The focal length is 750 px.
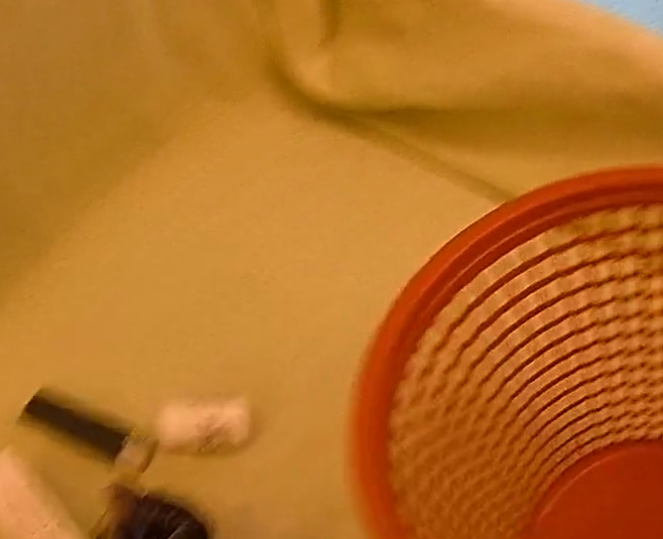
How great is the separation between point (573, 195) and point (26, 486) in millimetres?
284

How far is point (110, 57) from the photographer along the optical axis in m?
0.46

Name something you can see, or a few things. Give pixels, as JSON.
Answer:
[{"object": "orange mesh basket", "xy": [637, 349]}]

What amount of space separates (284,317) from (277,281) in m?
0.03

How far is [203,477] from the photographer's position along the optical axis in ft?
1.29

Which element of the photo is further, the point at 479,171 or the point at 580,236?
the point at 479,171

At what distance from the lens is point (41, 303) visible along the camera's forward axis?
1.514 ft

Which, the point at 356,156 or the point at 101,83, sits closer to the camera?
the point at 101,83

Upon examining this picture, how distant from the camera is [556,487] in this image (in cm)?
35.2

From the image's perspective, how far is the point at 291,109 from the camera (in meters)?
0.63

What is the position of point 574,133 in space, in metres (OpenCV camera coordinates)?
(0.175, -0.104, 0.539)

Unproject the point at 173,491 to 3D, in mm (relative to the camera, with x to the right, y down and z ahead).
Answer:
(-83, 113, 383)

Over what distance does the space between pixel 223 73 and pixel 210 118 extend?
0.120 feet

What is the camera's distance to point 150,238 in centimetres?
51.3

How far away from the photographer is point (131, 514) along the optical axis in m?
0.34

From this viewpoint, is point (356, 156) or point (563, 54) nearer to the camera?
point (563, 54)

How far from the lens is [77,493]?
0.37 meters

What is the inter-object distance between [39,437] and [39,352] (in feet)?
0.20
